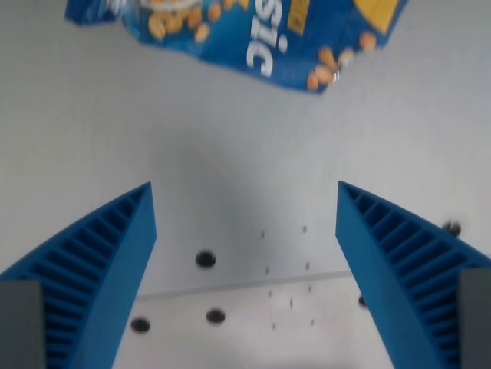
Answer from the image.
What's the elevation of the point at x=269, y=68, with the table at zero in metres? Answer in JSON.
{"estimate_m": 0.019}
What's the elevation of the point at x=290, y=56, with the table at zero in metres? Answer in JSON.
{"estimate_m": 0.022}
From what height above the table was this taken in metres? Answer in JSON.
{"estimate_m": 0.344}
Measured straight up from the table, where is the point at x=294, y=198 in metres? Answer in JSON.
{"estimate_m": 0.000}
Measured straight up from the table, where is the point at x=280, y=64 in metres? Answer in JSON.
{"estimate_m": 0.020}
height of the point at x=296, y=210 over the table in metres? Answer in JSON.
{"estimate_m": 0.000}
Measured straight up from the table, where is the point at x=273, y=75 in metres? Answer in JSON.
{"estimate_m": 0.019}
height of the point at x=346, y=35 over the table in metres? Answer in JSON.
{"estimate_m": 0.030}
